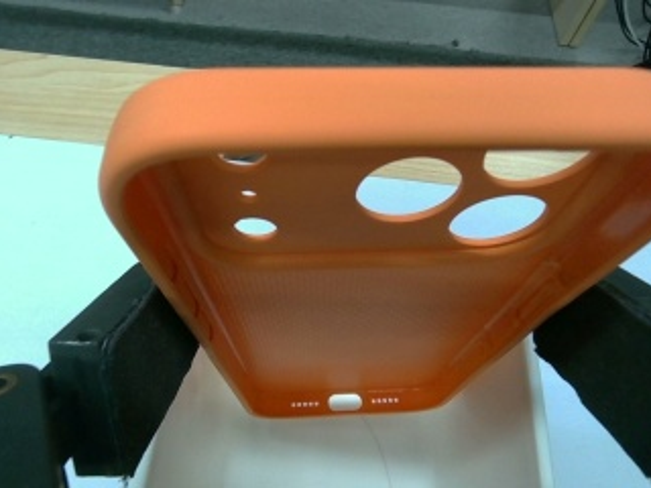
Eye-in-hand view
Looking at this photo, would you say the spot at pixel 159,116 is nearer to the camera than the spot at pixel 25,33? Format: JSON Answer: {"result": true}
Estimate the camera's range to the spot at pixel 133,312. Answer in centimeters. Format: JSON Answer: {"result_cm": 7.1}
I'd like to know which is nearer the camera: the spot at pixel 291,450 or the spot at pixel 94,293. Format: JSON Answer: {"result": "spot at pixel 291,450"}
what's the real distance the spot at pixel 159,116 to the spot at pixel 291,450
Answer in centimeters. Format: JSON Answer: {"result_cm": 17.4}
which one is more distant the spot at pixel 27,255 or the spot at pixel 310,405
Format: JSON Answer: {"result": "spot at pixel 27,255"}
